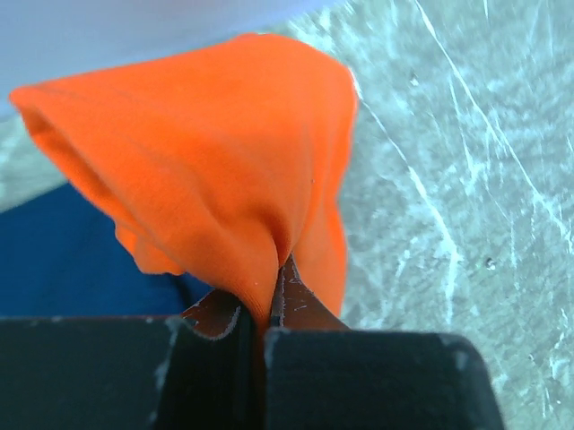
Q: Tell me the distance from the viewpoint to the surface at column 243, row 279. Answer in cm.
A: 10.5 centimeters
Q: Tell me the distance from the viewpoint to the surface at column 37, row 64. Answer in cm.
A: 26.2 centimeters
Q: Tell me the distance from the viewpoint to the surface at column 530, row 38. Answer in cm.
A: 35.7 centimeters
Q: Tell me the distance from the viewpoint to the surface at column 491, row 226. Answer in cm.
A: 34.4 centimeters
